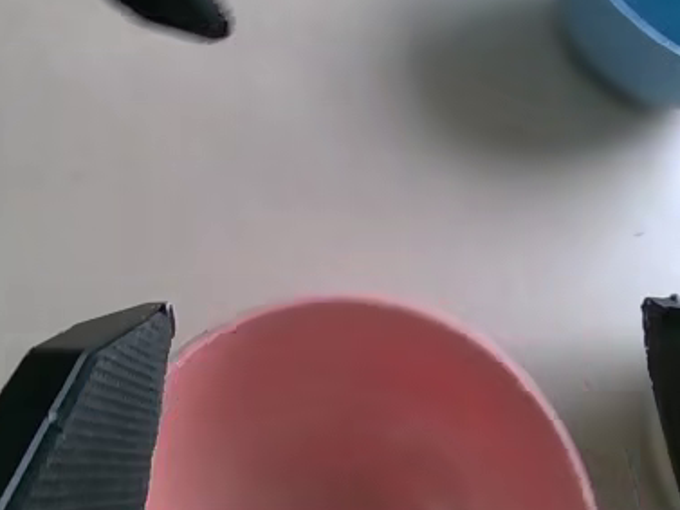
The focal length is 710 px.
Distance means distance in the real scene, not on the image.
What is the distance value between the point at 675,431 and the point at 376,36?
0.250 meters

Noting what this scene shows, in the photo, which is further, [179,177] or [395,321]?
[179,177]

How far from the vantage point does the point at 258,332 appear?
0.632ft

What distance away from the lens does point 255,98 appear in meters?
0.283

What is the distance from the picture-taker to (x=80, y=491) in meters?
0.069

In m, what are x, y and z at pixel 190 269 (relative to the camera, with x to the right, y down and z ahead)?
(-0.052, 0.005, 0.249)

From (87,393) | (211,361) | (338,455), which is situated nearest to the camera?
(87,393)

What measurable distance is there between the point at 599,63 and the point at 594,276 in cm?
9.5

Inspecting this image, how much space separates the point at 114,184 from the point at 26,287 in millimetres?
47

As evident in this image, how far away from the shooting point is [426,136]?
0.973ft

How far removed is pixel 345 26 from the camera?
308mm

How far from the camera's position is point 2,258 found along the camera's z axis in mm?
234

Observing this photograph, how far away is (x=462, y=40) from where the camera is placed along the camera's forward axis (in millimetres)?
322

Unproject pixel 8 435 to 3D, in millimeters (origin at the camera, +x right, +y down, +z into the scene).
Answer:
(-30, 17, 65)

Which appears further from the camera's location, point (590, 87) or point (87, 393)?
point (590, 87)

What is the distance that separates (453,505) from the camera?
0.735 feet

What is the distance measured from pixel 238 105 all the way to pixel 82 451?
22.5cm

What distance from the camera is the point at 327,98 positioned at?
0.292 metres

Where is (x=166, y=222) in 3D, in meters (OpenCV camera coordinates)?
(-0.062, -0.012, 0.254)

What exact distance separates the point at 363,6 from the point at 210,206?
0.401ft

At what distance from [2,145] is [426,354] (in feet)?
0.540

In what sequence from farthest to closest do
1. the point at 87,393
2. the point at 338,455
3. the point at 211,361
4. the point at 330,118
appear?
the point at 330,118 > the point at 338,455 > the point at 211,361 > the point at 87,393

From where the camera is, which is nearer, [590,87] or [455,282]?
[455,282]
